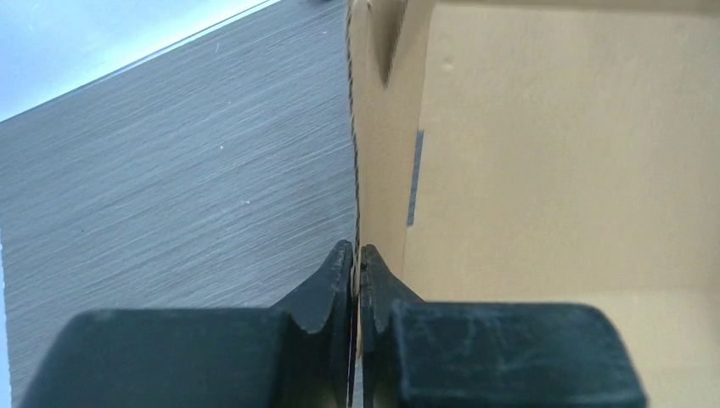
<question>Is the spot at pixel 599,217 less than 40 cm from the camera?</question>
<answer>Yes</answer>
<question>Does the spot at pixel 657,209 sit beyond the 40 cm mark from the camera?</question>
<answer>No</answer>
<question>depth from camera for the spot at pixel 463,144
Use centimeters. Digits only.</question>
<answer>21.3</answer>
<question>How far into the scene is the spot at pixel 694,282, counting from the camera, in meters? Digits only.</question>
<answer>0.249</answer>
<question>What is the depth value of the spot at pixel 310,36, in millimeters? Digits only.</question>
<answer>413</answer>
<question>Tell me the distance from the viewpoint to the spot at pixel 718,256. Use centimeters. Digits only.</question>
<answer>23.9</answer>
